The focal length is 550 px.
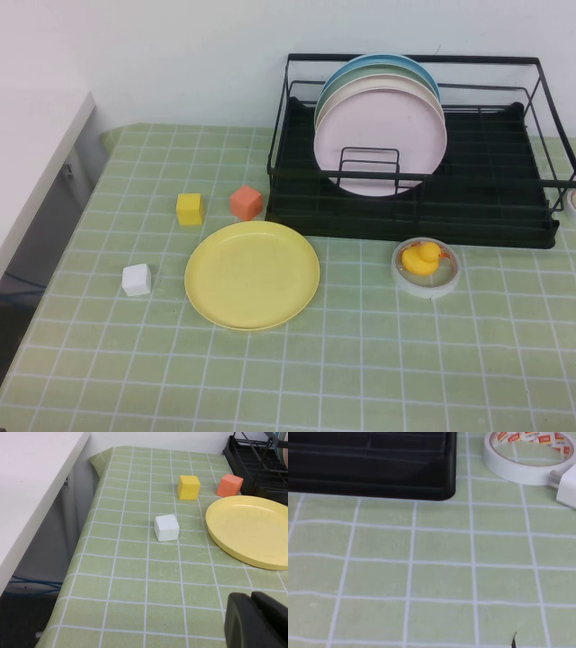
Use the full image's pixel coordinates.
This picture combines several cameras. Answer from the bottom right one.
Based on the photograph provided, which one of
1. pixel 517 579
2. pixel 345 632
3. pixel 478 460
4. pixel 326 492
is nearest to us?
pixel 345 632

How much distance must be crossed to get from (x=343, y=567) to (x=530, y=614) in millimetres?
144

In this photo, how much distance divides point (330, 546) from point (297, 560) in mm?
28

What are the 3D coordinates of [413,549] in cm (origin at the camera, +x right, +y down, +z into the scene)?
(-1.5, 0.8, 43.5)

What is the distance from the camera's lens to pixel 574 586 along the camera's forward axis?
41.2 centimetres

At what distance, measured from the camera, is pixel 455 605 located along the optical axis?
39.1cm

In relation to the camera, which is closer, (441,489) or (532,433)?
(441,489)

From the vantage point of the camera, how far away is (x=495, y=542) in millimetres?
446

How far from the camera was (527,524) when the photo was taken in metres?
0.47

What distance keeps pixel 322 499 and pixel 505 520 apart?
6.25 inches

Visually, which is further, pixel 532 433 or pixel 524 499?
pixel 532 433

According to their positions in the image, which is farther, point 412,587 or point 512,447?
point 512,447

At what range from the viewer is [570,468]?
488mm

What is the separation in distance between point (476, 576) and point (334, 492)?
0.15 m

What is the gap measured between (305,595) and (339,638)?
4.6cm

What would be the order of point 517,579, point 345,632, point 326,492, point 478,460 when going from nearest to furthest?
1. point 345,632
2. point 517,579
3. point 326,492
4. point 478,460

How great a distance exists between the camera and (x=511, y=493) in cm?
50.0

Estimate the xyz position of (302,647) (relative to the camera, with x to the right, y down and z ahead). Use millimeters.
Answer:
(-84, 70, 358)

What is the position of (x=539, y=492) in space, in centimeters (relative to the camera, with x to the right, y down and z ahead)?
(9.9, -4.4, 50.3)

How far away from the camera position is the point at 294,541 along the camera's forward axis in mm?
436

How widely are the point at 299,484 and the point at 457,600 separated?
0.18m

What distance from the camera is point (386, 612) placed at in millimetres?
384

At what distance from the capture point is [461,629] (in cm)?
37.5
